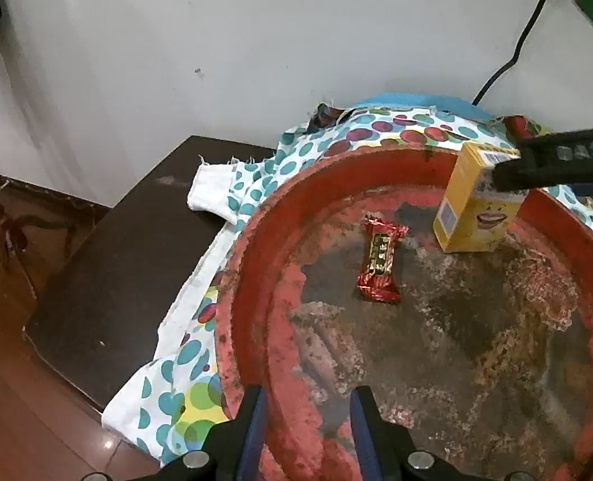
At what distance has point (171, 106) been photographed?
24.43 inches

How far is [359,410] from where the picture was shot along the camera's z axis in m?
0.095

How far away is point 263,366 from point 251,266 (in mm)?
61

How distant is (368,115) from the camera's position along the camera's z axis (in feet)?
1.184

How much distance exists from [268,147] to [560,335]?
533mm

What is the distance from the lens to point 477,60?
0.346 m

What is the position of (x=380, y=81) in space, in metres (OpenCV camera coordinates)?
(0.113, -0.227, 0.433)

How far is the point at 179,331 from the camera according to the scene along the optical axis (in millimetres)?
357

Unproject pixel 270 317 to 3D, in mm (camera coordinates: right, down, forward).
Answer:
(-17, 48, 211)

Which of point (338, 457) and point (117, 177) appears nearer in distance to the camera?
point (338, 457)

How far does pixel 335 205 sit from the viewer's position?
279 millimetres

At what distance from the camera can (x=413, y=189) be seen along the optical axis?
29.7 centimetres

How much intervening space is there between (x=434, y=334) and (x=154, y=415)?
27.2 cm

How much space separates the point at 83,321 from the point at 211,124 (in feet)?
1.383

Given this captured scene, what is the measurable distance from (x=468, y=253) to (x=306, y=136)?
11.43 inches

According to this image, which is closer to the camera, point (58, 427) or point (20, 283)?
point (58, 427)

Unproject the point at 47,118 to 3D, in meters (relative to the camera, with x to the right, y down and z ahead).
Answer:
(-0.774, -0.425, 0.820)

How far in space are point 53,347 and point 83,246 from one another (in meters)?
0.170

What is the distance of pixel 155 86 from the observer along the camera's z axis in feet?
1.956

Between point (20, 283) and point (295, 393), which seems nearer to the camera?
point (295, 393)

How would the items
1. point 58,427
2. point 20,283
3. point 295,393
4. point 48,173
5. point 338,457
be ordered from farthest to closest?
point 48,173
point 20,283
point 58,427
point 295,393
point 338,457

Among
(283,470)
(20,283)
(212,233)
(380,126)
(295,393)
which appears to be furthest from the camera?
(20,283)

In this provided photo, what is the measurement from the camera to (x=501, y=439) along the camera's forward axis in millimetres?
151
